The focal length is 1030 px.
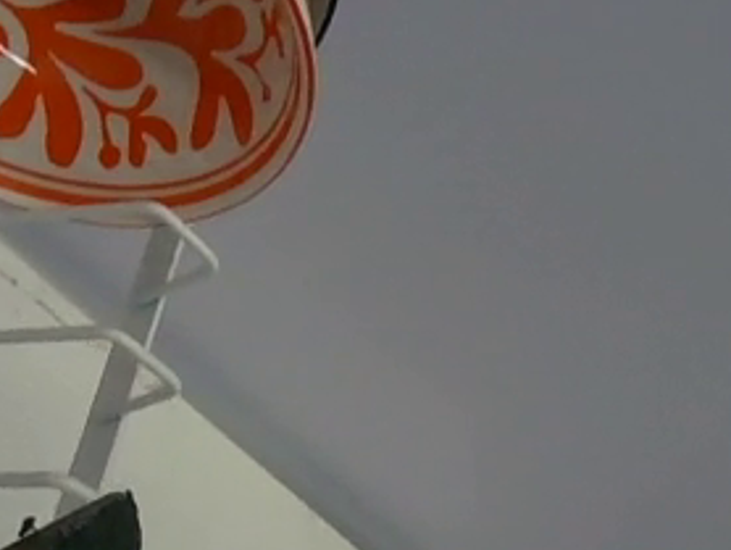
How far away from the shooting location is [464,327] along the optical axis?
56.4 centimetres

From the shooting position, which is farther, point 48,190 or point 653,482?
point 653,482

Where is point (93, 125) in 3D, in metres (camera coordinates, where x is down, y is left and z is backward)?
(-0.036, 0.067, -0.270)

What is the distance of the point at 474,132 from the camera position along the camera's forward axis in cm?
45.5

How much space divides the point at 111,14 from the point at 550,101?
0.22 meters

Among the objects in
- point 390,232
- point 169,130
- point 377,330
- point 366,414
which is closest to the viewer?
point 169,130

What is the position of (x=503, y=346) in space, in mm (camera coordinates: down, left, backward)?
(40, -78, -572)

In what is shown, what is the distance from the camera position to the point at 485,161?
18.42 inches

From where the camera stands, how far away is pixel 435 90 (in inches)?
17.39

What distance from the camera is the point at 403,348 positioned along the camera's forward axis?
0.59 metres

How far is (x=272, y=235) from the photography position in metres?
0.53

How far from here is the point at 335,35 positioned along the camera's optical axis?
1.410 ft

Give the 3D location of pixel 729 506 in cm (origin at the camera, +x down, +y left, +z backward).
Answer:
(16.0, -25.2, -67.6)

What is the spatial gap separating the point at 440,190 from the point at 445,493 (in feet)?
1.00

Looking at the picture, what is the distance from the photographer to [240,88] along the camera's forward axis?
25.3cm

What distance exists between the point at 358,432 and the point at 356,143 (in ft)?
0.83

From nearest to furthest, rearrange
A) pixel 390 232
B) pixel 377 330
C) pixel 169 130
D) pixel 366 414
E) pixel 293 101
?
pixel 293 101 < pixel 169 130 < pixel 390 232 < pixel 377 330 < pixel 366 414

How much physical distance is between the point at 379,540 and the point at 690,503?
24.9cm

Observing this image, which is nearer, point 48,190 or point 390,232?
point 48,190

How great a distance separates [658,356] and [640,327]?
0.03 meters

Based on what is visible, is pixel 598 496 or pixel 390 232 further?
pixel 598 496

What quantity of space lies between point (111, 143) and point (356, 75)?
0.625 feet

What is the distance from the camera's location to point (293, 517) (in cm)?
70.7
